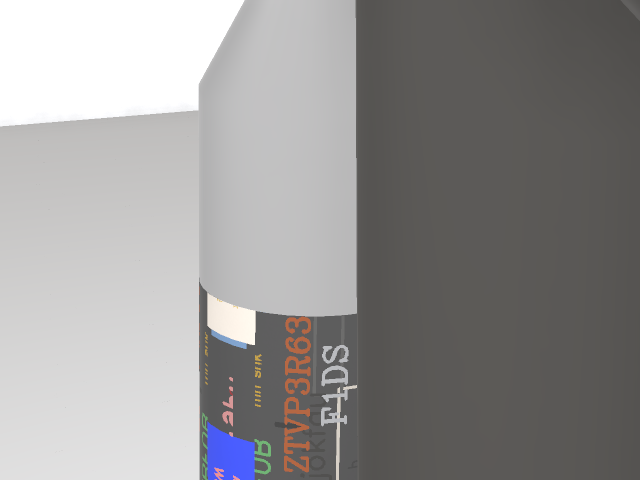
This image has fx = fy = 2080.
**What's the depth to the spot at (188, 445)? (in inches) Format: JSON**
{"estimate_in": 109.8}

**For this image, determine the depth of the spot at (265, 457). (in inches) Format: JSON**
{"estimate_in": 31.4}

**Which sits further from the lens, the spot at (600, 18) or the spot at (271, 328)? Format: JSON**
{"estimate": "spot at (271, 328)"}

**How far into the scene is the spot at (349, 305), counting from the camera? (in inches) Format: JSON**
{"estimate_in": 30.6}

**Which one's nearer, the spot at (190, 243) or the spot at (313, 417)? Format: JSON**
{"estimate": "spot at (313, 417)"}

**Distance between the spot at (349, 305) and the spot at (600, 18) please
(in inches) Format: JSON**
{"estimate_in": 14.4}

**Estimate how far the spot at (190, 243) lies from the spot at (271, 328) in the physical scene. (in inches) Format: JSON**
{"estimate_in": 111.4}

